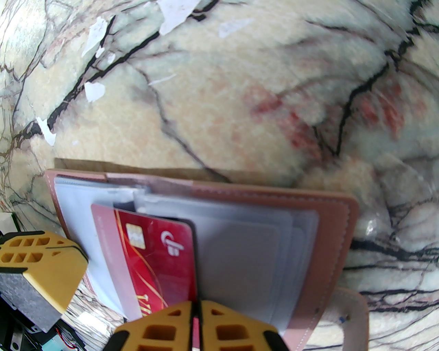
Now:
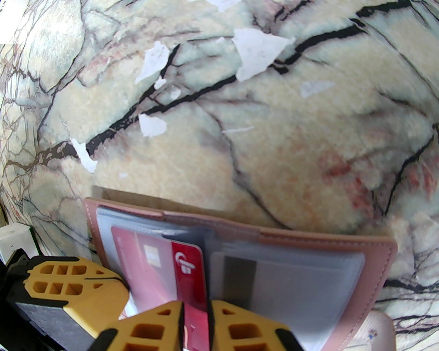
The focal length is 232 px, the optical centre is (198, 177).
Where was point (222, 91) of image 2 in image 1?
[148, 47]
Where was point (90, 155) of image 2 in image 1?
[50, 129]
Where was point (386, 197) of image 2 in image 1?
[334, 134]
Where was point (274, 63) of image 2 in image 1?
[193, 13]
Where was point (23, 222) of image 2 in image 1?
[7, 210]
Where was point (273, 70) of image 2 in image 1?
[192, 19]
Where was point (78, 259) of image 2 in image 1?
[44, 232]
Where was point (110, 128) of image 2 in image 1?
[64, 100]
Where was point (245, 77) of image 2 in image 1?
[166, 31]
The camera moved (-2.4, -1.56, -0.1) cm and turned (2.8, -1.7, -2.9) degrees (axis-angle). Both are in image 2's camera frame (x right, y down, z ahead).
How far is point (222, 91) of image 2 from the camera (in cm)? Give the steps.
In image 1: (148, 47)
Lens distortion: too large to triangulate
Depth ~ 8.2 cm
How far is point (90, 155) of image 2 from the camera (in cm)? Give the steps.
In image 1: (50, 129)
Lens distortion: too large to triangulate
Depth ~ 12.5 cm
